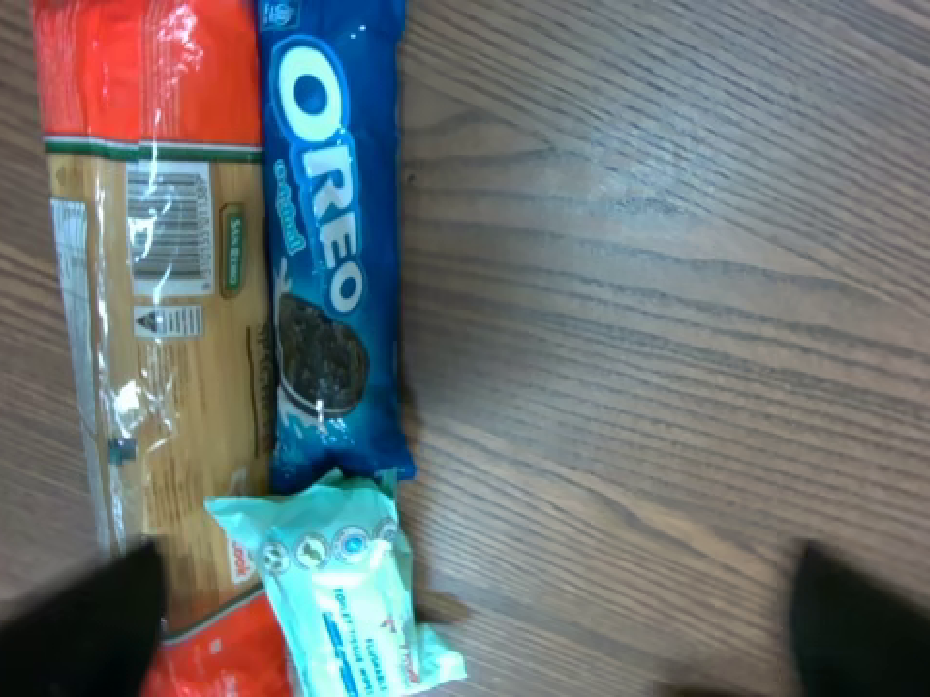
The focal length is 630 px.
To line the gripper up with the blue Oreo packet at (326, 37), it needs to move 1.8 inches to the left.
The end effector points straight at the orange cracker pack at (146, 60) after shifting 3.9 inches to the left and 2.7 inches up.
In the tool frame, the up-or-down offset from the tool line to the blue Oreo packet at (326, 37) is 2.9 inches up.
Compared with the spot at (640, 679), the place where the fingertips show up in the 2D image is higher.
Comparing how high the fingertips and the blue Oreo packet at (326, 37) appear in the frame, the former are lower.
